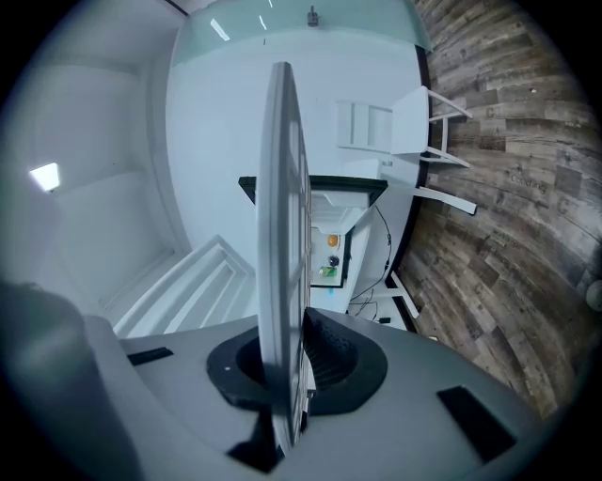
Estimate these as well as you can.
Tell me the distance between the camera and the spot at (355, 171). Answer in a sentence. The distance from the camera to the spot at (355, 171) is 74 cm.
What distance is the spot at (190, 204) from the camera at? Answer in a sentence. Measured from the camera, the spot at (190, 204) is 127 cm away.
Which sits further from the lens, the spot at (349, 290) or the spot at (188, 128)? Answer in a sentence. Of the pair the spot at (188, 128) and the spot at (349, 290), the one farther out is the spot at (188, 128).
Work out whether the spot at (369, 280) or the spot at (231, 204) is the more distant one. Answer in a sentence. Between the spot at (369, 280) and the spot at (231, 204), the object deeper in the scene is the spot at (369, 280).
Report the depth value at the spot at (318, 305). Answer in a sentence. The spot at (318, 305) lies at roughly 124 cm from the camera.
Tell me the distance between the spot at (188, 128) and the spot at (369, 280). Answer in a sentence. Measured in 3D, the distance from the spot at (188, 128) to the spot at (369, 280) is 241 cm.
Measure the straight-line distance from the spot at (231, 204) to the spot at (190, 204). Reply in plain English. Straight-line distance, the spot at (231, 204) to the spot at (190, 204): 54 cm.
